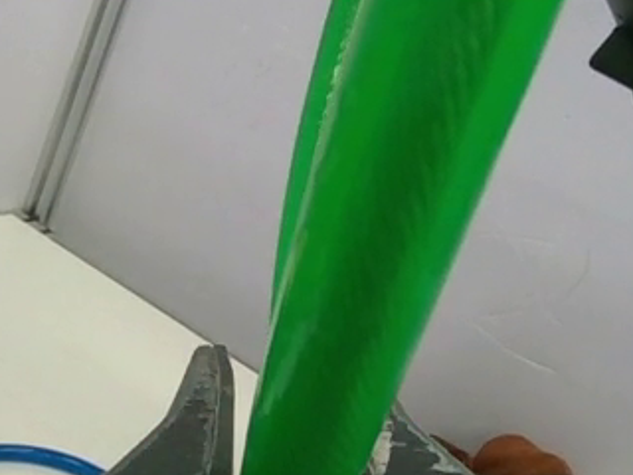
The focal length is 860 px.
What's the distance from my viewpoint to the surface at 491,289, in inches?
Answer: 34.6in
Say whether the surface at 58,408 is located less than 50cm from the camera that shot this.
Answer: no
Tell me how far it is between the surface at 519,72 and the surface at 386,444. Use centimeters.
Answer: 5.0cm
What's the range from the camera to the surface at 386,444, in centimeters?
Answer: 9.8cm
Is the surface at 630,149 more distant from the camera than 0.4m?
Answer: yes
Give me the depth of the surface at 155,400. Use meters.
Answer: 0.764m
